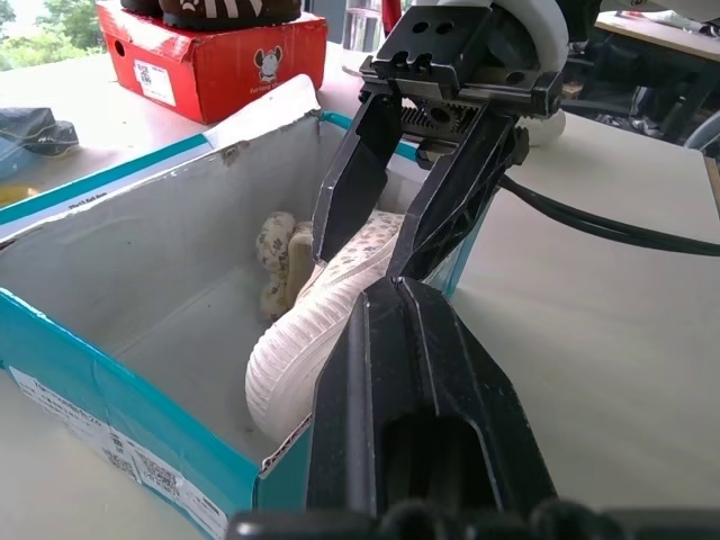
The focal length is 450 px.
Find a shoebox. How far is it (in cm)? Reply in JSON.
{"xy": [204, 75], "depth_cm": 43.4}
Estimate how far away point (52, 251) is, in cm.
17.3
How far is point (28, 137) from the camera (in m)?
0.345
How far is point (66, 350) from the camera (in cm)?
13.2
